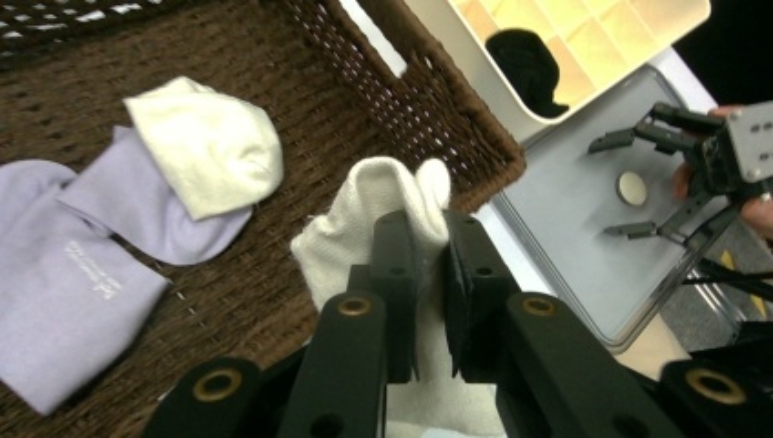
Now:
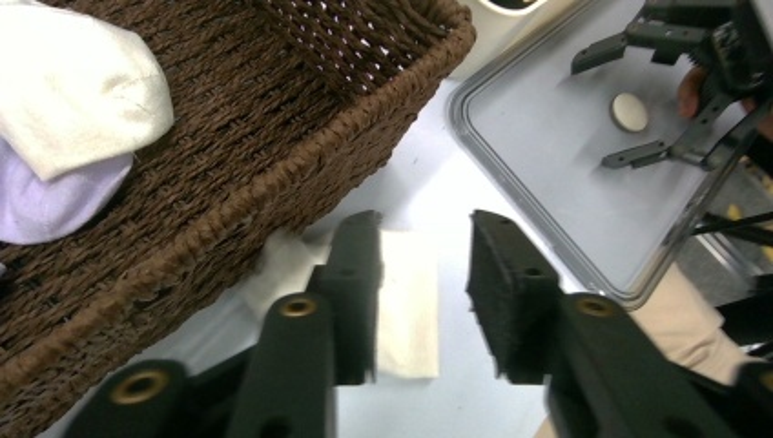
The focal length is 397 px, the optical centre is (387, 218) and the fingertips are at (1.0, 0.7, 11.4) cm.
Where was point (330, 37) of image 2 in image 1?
[409, 128]
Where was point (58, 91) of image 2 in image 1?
[213, 156]
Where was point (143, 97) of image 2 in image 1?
[267, 162]
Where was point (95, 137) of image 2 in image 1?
[235, 192]
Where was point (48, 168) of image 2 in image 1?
[201, 213]
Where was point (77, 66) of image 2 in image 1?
[227, 138]
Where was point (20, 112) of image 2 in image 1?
[189, 171]
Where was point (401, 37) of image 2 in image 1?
[470, 149]
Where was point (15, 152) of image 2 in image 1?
[178, 197]
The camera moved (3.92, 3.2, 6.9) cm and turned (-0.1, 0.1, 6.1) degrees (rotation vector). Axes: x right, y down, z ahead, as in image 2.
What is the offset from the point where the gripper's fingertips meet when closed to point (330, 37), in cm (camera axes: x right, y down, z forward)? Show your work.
In image 1: (409, 128)
Lens distortion: small
Corrected for the turn = (409, 128) rotated by (0.1, -0.1, -6.1) degrees = (399, 125)
Shift in y = 125 - 37 = 88 px
Pixels from centre = 125 - 218 = -93 px
Depth = (focal length × move down - pixels from centre × move ahead) / shift = (397 × 3.2 - (-93) × 6.9) / 88 = (1270.4 - (-641.7)) / 88 = 1912.1 / 88 = 21.7 cm
Right of the camera = (x - centre x) × depth / focal length = (330 - 387) × 21.7 / 397 = -3.1 cm
Down from the camera = (y - centre y) × depth / focal length = (37 - 218) × 21.7 / 397 = -9.9 cm
From the fingertips = (right, down, depth) - fingertips = (-3.1, -9.9, 21.7) - (1.0, 0.7, 11.4) = (-4.1, -10.6, 10.3) cm
Between the fingers? no
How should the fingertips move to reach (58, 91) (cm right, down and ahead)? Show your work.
In image 1: (213, 156)
Lens distortion: small
Corrected for the turn = (213, 156) rotated by (0.1, -0.1, -6.1) degrees = (206, 174)
Shift in x = 206 - 58 = 148 px
Pixels from centre = 206 - 387 = -181 px
Depth = (focal length × move right - pixels from centre × move ahead) / shift = (397 × 3.92 - (-181) × 6.9) / 148 = (1556.24 - (-1248.9)) / 148 = 2805.14 / 148 = 19.0 cm
Right of the camera ≈ -15.9 cm
Down from the camera ≈ -6.2 cm
From the fingertips = (right, down, depth) - fingertips = (-15.9, -6.2, 19.0) - (1.0, 0.7, 11.4) = (-16.9, -6.9, 7.6) cm
Between the fingers? no
